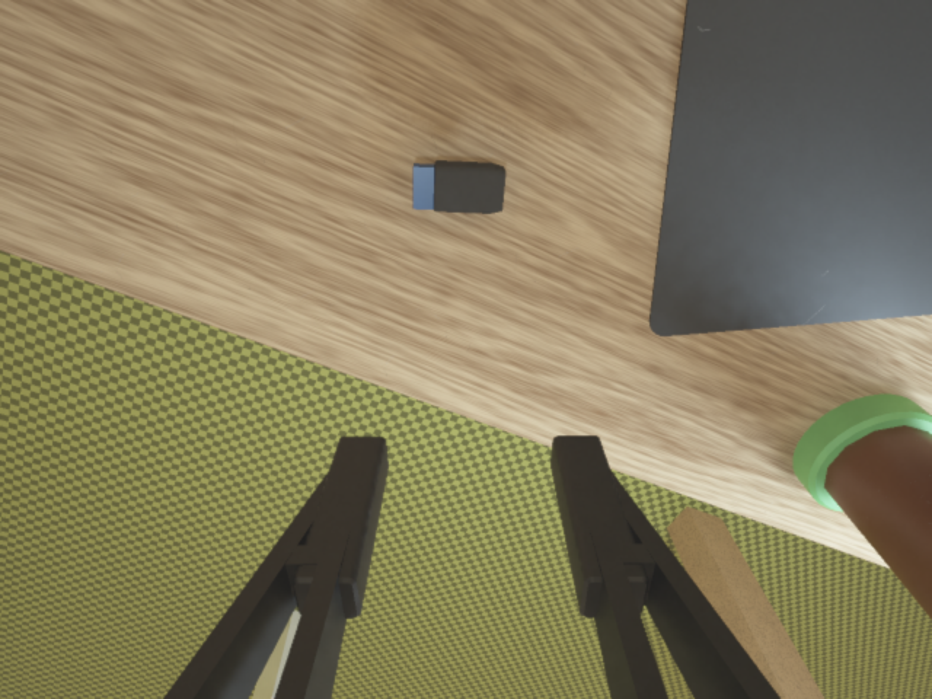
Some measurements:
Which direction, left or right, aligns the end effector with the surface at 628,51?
right
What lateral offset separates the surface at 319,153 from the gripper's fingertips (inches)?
left by 2.9 inches
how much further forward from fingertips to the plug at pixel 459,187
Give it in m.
0.184 meters
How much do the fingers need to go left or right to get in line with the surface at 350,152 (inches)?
left by 2.3 inches
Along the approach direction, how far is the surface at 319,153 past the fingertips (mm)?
197 millimeters
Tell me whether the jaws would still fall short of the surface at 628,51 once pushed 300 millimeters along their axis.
nope
